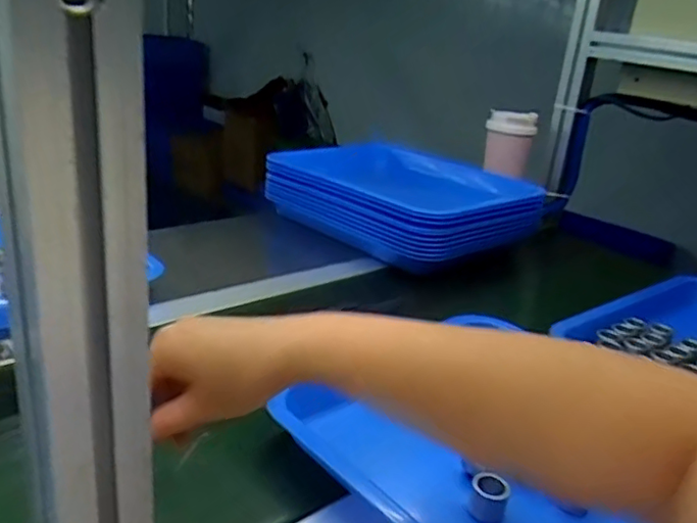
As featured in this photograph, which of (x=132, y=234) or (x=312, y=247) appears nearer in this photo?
(x=132, y=234)

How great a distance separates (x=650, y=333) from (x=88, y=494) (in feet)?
2.04

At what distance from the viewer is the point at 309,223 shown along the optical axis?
975mm

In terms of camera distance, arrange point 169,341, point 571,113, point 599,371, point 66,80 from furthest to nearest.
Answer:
point 571,113 → point 169,341 → point 599,371 → point 66,80

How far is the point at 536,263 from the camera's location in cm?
111.5

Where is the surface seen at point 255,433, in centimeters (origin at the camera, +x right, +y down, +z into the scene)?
(-6.8, 12.7, 46.0)

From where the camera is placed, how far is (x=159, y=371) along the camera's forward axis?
1.149ft

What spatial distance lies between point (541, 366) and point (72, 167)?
0.25 meters

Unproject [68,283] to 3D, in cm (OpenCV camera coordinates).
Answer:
(-9.8, 0.8, 21.9)

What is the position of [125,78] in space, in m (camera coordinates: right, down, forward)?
(-0.074, -0.061, 0.207)

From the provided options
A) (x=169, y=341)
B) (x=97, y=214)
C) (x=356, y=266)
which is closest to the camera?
(x=97, y=214)

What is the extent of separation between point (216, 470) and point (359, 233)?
20.57 inches

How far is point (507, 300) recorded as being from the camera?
1193 mm

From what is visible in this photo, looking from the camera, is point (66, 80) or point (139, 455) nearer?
point (66, 80)

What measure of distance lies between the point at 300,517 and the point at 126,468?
0.21 m

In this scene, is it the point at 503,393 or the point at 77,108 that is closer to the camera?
the point at 77,108

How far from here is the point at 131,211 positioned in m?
0.22

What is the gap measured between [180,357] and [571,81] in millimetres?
962

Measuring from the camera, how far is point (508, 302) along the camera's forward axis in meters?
1.19

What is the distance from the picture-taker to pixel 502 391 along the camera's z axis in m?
0.34

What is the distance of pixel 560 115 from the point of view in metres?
1.12

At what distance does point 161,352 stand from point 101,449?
10.2cm

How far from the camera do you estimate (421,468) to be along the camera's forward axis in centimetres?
45.0
